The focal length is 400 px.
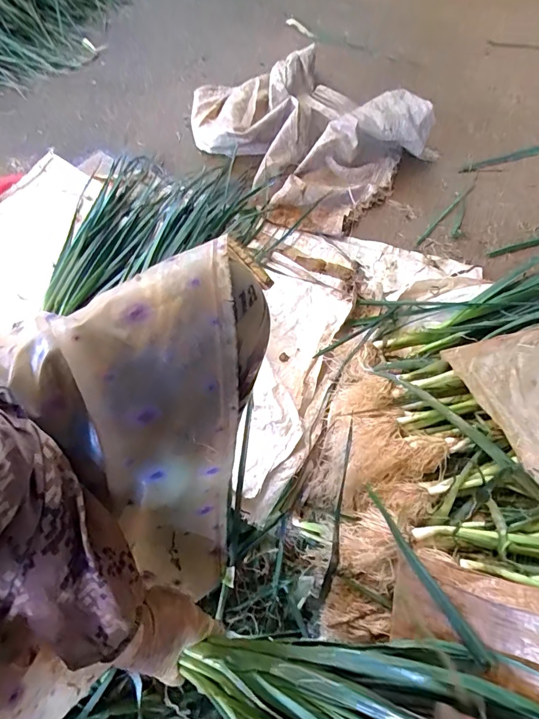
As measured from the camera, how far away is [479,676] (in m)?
0.374

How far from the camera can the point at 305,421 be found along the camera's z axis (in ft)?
2.264

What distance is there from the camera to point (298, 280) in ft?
2.822

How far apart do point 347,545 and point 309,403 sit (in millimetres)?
286

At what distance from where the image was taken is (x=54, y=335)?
1.049 feet

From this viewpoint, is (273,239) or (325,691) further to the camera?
(273,239)

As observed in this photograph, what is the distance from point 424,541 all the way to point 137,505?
31.2 centimetres

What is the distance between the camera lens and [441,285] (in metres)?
0.828

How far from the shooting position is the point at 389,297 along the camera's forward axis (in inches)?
32.76

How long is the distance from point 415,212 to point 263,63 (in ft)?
2.344

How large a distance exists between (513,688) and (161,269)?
1.593 feet

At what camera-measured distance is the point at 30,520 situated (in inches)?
11.63

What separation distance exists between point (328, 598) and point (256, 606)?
0.455 ft

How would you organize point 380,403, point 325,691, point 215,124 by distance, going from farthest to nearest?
point 215,124, point 380,403, point 325,691

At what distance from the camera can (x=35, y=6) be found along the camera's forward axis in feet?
4.416

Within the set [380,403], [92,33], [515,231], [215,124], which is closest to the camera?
[380,403]

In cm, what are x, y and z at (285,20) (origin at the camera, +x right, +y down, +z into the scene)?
(5.1, -104.2, 124.6)

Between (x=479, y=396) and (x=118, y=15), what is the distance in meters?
1.752

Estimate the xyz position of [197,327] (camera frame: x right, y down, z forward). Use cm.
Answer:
(-5.6, -2.5, 31.5)

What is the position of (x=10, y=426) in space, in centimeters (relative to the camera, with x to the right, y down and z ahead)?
(-18.8, 4.9, 29.3)

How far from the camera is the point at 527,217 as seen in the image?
965 millimetres

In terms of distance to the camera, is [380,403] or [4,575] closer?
[4,575]

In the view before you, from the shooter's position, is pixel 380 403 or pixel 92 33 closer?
pixel 380 403
